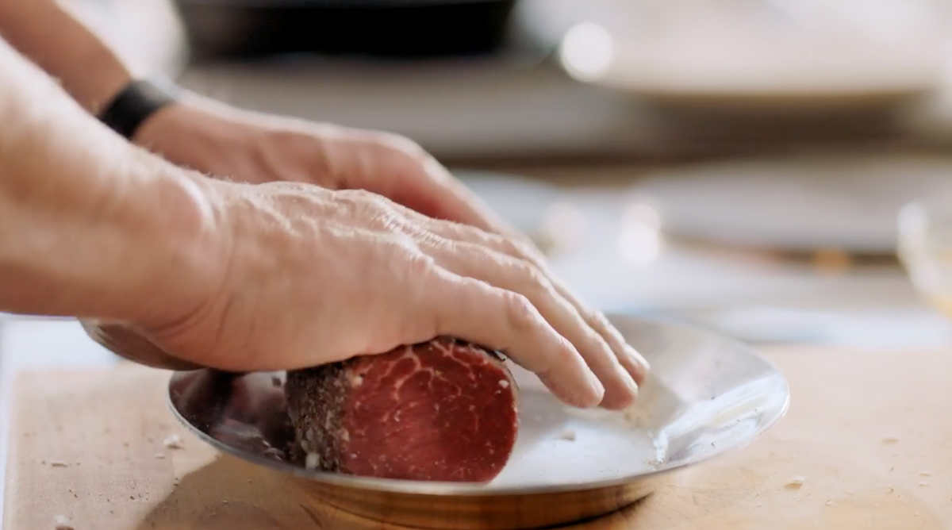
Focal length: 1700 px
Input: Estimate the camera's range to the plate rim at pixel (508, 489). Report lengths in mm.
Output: Around 577 millimeters.
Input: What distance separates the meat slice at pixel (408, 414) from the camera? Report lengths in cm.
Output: Around 62.0 centimeters.
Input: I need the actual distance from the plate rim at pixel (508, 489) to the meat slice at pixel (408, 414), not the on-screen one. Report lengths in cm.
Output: Around 6.0 centimeters.
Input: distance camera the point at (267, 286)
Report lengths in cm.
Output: Around 59.7 centimeters.
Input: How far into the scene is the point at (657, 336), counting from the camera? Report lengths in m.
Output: Around 0.747 meters.
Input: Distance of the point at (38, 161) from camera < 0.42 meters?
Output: Nope.
